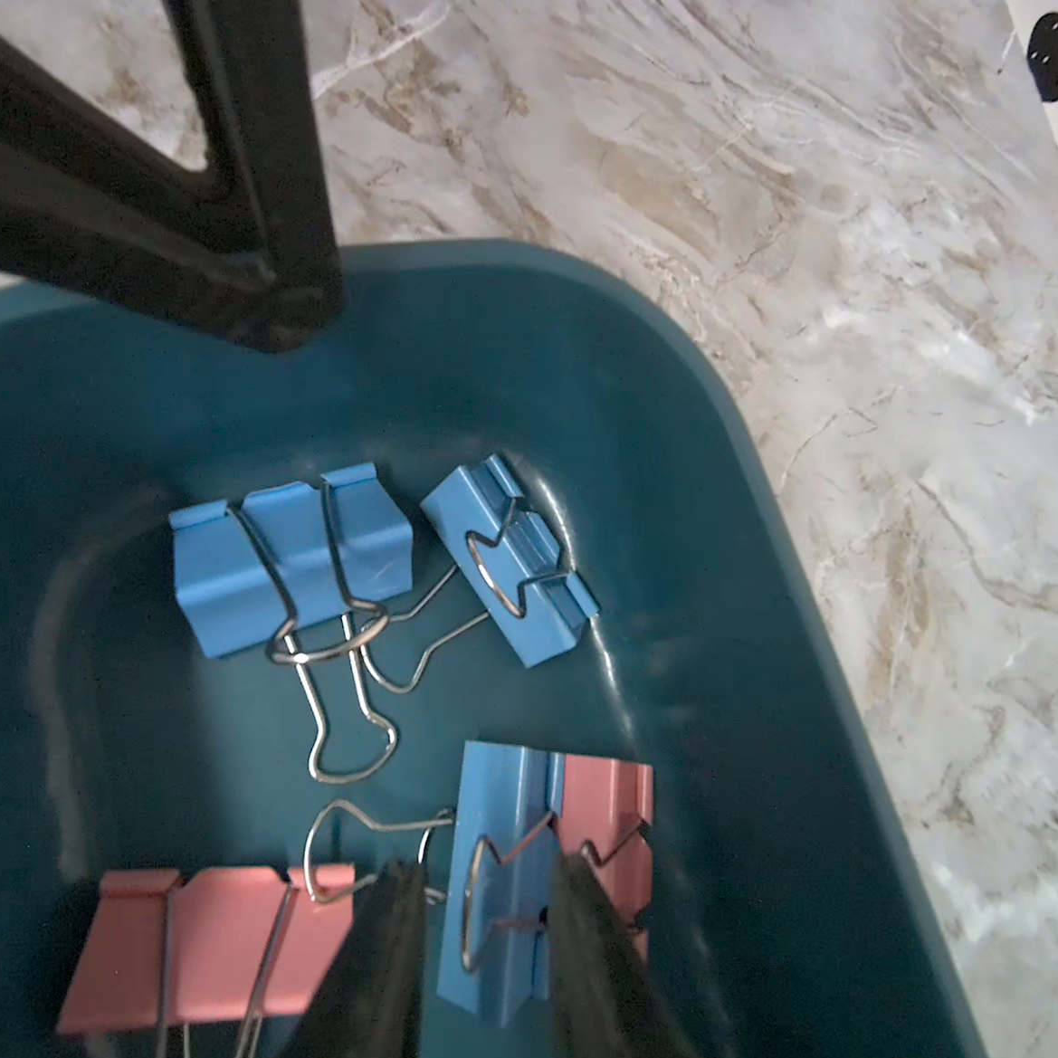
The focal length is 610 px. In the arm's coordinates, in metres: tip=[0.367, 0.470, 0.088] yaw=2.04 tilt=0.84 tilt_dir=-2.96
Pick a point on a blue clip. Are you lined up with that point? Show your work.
Blue clip: pixel (504, 548)
Spot straight below the gripper: (421, 843)
Error right in the picture ≈ 0.014 m
Error up in the picture ≈ 0.065 m
Picture right, in the arm's axes = (cos(yaw), sin(yaw)) = (cos(2.04), sin(2.04)) = (-0.452, 0.892)
Picture up, in the arm's axes = (-sin(yaw), cos(yaw)) = (-0.892, -0.452)
Move = error right × picture right + error up × picture up = 0.014 × (-0.452, 0.892) + 0.065 × (-0.892, -0.452) = (-0.064, -0.017) m
Goal = tip + move = (0.367, 0.470) + (-0.064, -0.017) = (0.303, 0.453) m
Distance to move = √((-0.064)² + (-0.017)²) = 0.066 m
Lined up (within 0.02 m)? 0.066 ≥ 0.02, so no
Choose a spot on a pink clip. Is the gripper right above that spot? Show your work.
Pink clip: pixel (226, 902)
Spot straight below the gripper: (421, 843)
Error right in the picture ≈ -0.041 m
Error up in the picture ≈ -0.008 m
Picture right, in the arm's axes = (cos(yaw), sin(yaw)) = (cos(2.04), sin(2.04)) = (-0.452, 0.892)
Picture up, in the arm's axes = (-sin(yaw), cos(yaw)) = (-0.892, -0.452)
Move = error right × picture right + error up × picture up = -0.041 × (-0.452, 0.892) + (-0.008) × (-0.892, -0.452) = (0.026, -0.033) m
Goal = tip + move = (0.367, 0.470) + (0.026, -0.033) = (0.393, 0.437) m
Distance to move = √(0.026² + (-0.033)²) = 0.042 m
Lined up (within 0.02 m)? 0.042 ≥ 0.02, so no
